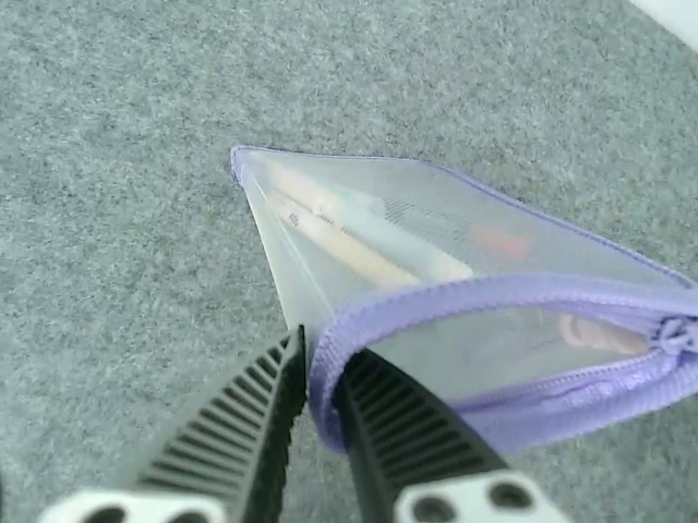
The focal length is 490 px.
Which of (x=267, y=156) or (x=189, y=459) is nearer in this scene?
(x=189, y=459)

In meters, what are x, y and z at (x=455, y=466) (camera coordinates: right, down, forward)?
(0.018, 0.035, 0.084)

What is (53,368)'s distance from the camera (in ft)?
0.827

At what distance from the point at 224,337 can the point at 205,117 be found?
0.127m

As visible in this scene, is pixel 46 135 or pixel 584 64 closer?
pixel 46 135

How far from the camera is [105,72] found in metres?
0.275

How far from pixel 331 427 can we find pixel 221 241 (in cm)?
18.4

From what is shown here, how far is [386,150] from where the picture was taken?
1.032ft

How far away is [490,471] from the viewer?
0.082m

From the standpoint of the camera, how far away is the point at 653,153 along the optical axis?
0.372 metres

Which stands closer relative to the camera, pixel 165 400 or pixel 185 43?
pixel 165 400

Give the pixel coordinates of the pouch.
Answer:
(436,278)

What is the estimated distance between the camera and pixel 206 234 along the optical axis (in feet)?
0.916

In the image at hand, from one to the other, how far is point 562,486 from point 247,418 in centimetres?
29.9

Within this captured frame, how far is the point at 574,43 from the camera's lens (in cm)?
36.3

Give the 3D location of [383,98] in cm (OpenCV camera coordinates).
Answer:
(2.3, -10.5, 31.8)

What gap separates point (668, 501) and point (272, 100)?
37.9 cm

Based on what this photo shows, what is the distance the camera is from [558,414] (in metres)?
0.149
